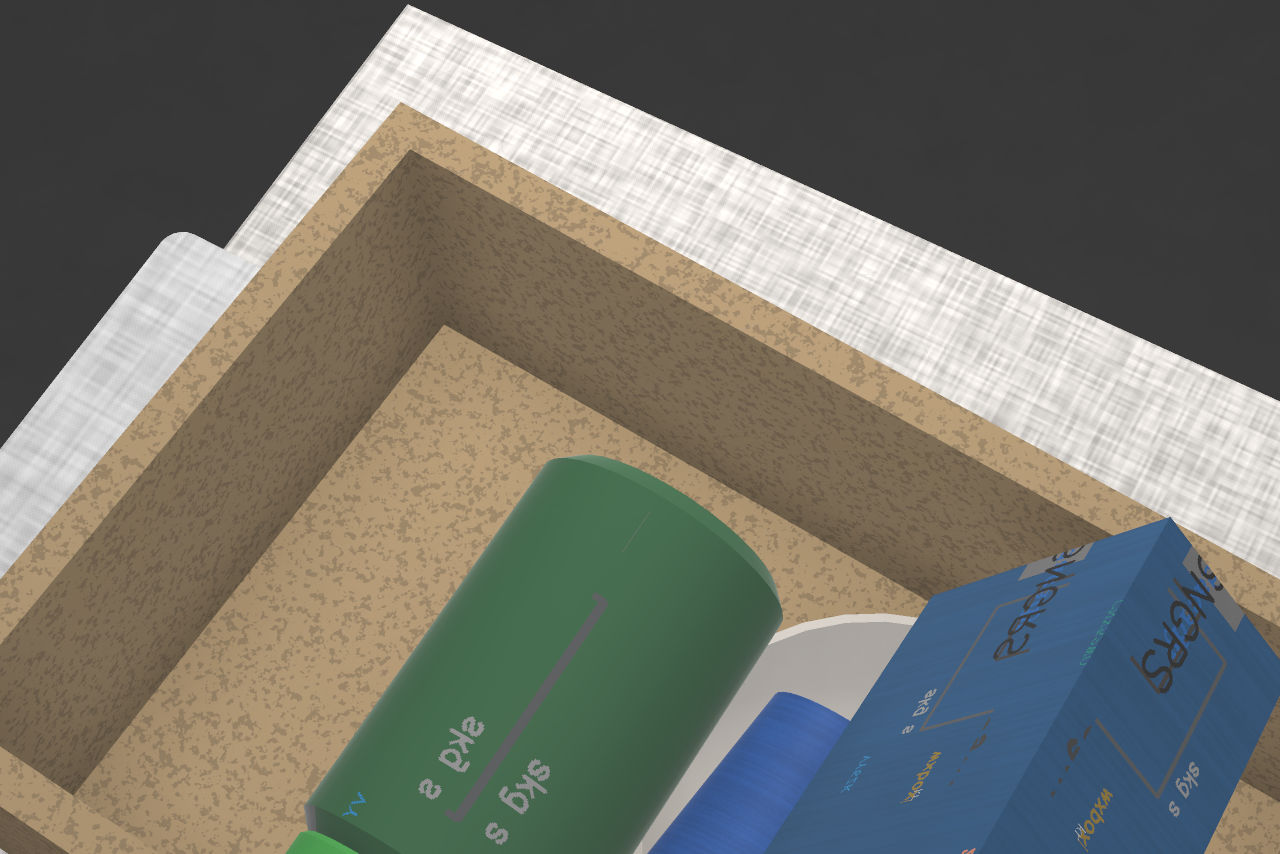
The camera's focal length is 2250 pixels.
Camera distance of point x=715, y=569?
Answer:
628 mm
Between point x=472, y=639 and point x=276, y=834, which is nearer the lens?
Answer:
Point x=472, y=639
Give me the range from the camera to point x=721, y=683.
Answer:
636 mm
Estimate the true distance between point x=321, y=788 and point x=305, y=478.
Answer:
203 mm
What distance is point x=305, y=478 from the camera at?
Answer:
805 mm
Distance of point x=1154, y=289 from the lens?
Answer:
1912 mm
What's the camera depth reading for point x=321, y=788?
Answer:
621 mm
